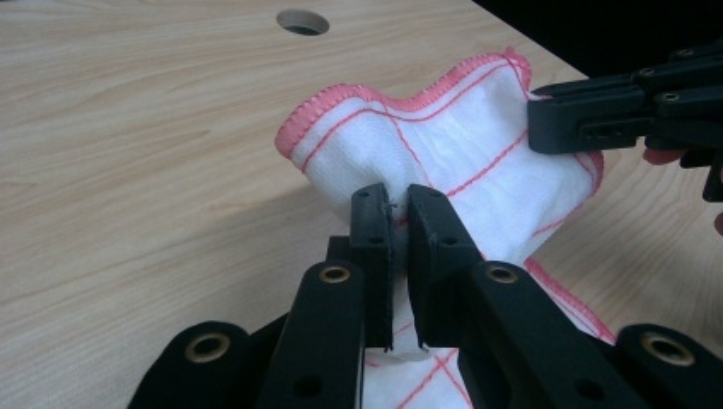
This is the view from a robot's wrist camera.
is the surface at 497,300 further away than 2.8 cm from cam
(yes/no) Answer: Yes
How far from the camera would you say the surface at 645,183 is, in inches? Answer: Roughly 11.9 in from the viewpoint.
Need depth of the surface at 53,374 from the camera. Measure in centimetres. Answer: Its depth is about 14.2 cm.
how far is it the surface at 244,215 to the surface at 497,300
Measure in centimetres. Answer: Somewhere around 16.6 cm.
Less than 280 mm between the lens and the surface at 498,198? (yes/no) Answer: Yes
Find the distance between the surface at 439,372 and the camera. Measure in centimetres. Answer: Close to 16.0 cm.
